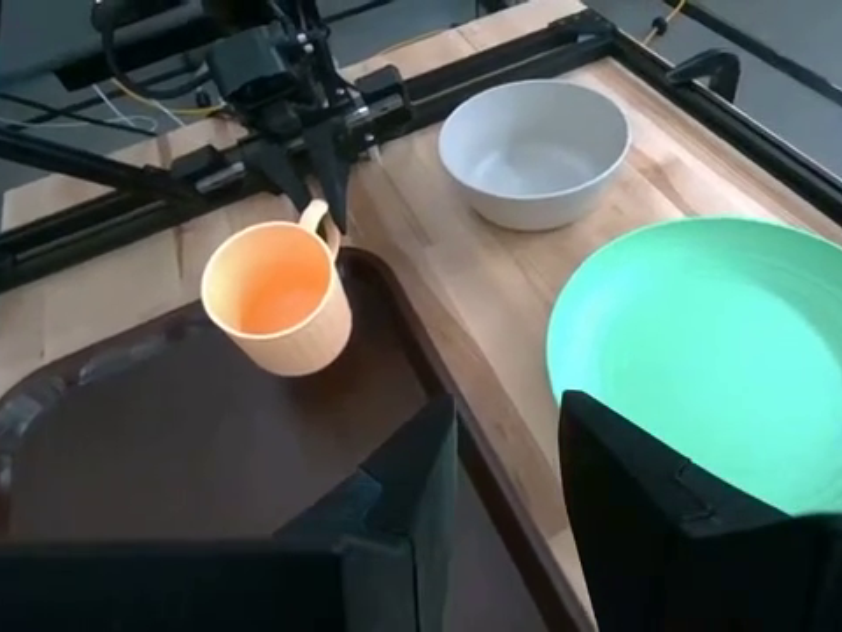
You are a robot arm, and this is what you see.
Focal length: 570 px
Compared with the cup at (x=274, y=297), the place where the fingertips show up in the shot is lower.
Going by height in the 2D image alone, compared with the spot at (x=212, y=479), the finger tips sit higher.
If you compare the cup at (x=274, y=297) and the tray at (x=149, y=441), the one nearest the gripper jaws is the cup.
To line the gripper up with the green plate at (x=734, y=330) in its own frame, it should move 20 cm right and 10 cm down.
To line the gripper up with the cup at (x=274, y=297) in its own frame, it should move 14 cm left and 8 cm down.
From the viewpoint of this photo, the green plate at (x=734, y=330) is 42 cm away.
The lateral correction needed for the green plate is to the right.
